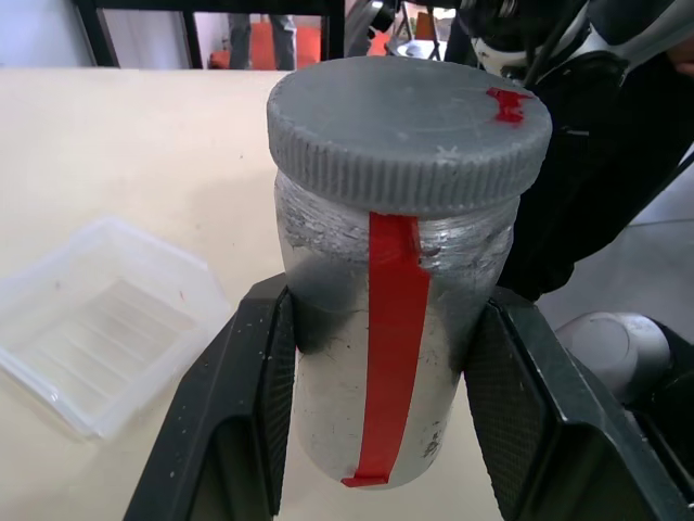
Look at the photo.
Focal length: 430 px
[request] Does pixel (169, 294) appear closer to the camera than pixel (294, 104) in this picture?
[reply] No
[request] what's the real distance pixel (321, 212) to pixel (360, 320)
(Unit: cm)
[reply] 2.0 centimetres
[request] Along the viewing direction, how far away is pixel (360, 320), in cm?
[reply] 7.2 centimetres
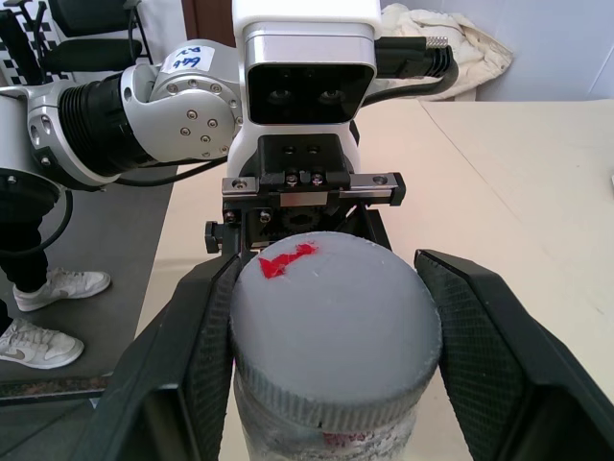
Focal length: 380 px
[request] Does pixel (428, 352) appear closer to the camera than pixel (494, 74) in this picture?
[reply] Yes
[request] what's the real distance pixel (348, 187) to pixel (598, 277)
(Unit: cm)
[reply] 36.5 centimetres
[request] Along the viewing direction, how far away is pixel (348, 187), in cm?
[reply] 15.3 centimetres
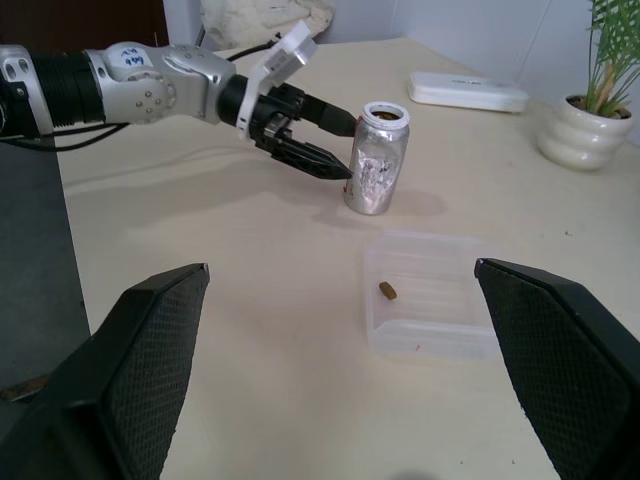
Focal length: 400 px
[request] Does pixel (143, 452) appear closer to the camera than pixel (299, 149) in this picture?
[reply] Yes
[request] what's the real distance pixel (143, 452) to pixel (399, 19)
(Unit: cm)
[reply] 115.7 centimetres
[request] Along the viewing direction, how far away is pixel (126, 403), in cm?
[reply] 6.0 centimetres
